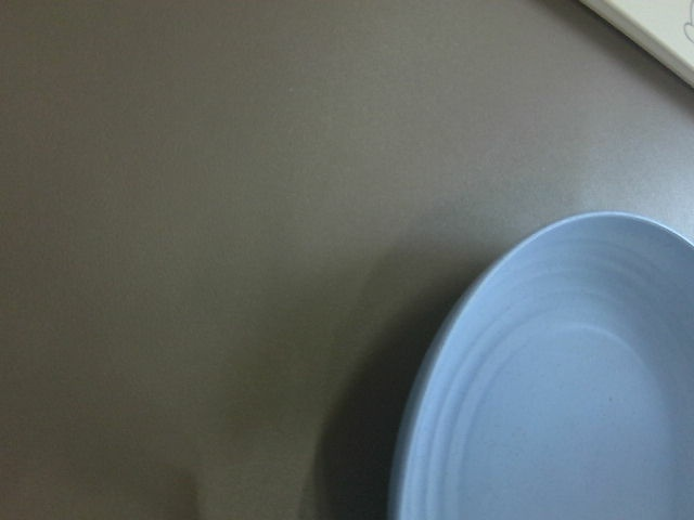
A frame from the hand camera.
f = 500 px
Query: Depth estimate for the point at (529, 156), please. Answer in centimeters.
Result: Approximately 22.8 centimeters
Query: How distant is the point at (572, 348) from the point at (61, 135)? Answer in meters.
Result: Approximately 0.208 meters
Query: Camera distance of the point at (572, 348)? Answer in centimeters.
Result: Approximately 21.9 centimeters
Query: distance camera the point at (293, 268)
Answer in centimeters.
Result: Approximately 17.2 centimeters
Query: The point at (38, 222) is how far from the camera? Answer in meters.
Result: Approximately 0.140 meters
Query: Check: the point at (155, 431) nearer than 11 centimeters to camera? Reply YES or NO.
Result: NO
